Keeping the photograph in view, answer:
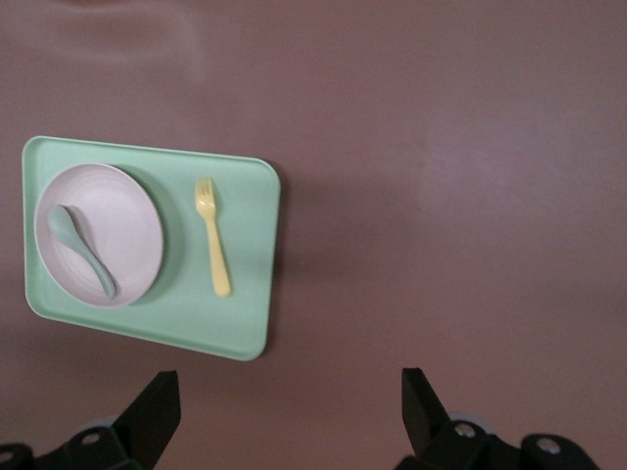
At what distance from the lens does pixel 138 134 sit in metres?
0.50

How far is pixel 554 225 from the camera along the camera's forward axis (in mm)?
411

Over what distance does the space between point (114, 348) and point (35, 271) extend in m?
0.16

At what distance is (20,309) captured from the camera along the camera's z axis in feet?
1.91

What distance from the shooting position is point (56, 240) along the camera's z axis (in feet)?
1.75

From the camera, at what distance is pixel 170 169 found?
1.616 ft

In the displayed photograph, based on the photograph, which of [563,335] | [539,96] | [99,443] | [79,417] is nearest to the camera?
[99,443]

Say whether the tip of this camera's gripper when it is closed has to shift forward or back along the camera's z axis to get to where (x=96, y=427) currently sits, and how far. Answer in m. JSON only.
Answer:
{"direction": "back", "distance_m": 0.056}

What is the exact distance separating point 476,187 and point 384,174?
103mm

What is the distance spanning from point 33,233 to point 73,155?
0.13 meters

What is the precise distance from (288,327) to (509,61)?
0.40 metres

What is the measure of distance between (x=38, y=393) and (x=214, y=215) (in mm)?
430

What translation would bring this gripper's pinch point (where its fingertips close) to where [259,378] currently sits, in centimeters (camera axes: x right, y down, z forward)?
(-6.6, 13.3, 34.9)

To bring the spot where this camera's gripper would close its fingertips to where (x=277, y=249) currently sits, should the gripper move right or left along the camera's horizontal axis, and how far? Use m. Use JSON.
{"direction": "left", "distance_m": 0.037}

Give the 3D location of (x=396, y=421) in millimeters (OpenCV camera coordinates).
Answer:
(103, 236, 480)

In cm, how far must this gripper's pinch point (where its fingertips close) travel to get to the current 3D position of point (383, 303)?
31.3

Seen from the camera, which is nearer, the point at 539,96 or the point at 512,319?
the point at 539,96

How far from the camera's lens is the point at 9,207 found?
1.830 ft

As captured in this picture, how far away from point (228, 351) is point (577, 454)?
0.47 metres

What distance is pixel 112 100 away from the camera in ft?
1.64

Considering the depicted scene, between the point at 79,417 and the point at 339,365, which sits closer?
the point at 339,365

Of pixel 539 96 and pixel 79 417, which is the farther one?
pixel 79 417

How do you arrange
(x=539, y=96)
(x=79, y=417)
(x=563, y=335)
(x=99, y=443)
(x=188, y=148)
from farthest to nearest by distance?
(x=79, y=417), (x=188, y=148), (x=563, y=335), (x=539, y=96), (x=99, y=443)

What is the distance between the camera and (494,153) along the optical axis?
41.3cm

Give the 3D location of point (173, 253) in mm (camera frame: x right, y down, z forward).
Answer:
(-191, 22, 509)

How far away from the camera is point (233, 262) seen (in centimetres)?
49.3

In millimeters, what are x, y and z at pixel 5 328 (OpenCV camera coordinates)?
(-489, 145, 592)
